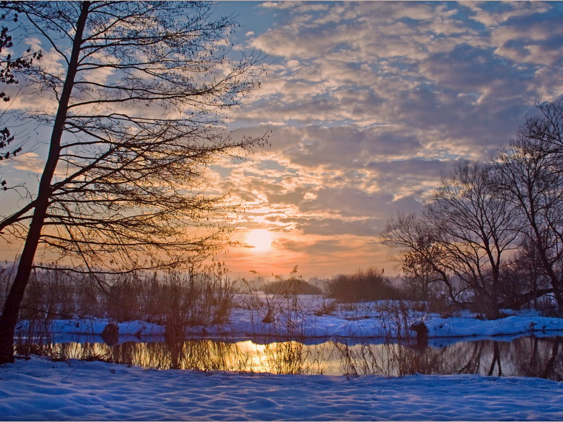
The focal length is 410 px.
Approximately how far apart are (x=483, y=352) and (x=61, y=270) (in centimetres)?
1173

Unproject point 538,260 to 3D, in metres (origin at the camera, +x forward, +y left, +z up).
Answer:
(24.84, -16.23, -3.15)

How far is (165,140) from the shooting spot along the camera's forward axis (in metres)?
6.68

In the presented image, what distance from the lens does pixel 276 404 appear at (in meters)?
4.83

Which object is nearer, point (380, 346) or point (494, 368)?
point (494, 368)

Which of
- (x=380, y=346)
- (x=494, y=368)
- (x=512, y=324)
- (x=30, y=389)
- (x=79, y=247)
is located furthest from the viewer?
(x=512, y=324)

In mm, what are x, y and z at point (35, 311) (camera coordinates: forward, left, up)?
(6489, 3781, -1560)

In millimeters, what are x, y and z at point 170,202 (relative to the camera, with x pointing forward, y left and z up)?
(6691, 1791, 141)

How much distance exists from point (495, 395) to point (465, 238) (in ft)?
75.3

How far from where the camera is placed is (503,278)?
84.8ft

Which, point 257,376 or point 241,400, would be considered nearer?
point 241,400

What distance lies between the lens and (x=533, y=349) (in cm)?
1284

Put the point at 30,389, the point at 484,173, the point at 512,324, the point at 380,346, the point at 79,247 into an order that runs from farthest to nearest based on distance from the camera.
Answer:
the point at 484,173 → the point at 512,324 → the point at 380,346 → the point at 79,247 → the point at 30,389

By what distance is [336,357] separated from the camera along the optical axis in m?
10.5

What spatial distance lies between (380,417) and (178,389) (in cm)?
281

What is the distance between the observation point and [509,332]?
17.7 meters

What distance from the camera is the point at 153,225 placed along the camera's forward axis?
6.59 m

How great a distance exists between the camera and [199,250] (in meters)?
6.85

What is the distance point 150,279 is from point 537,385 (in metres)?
6.76

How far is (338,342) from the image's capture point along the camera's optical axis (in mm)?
13899

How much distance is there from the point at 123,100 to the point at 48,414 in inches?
198

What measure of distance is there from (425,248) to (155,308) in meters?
18.6

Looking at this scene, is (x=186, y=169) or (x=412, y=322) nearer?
(x=186, y=169)
